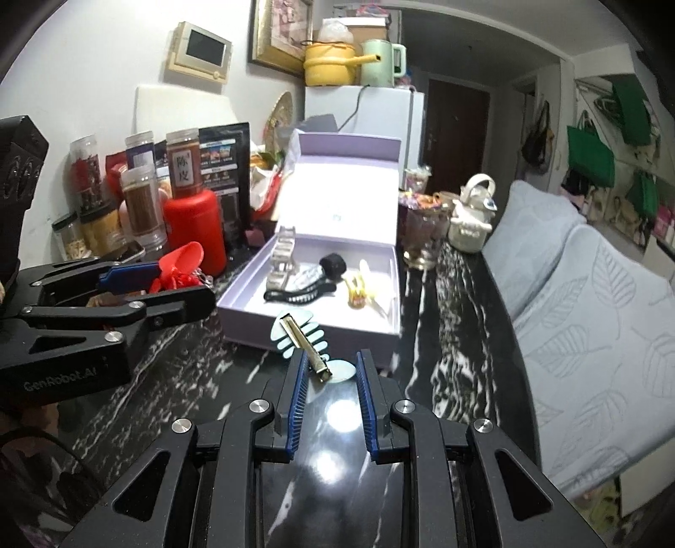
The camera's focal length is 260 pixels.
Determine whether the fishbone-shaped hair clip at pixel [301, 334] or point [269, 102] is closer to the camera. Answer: The fishbone-shaped hair clip at pixel [301, 334]
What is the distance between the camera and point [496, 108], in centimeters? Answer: 238.3 centimeters
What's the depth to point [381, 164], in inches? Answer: 20.2 inches
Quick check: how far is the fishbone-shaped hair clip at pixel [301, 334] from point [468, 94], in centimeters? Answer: 408.0 centimeters
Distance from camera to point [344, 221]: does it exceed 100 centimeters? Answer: Nope
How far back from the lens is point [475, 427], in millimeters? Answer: 64 millimeters
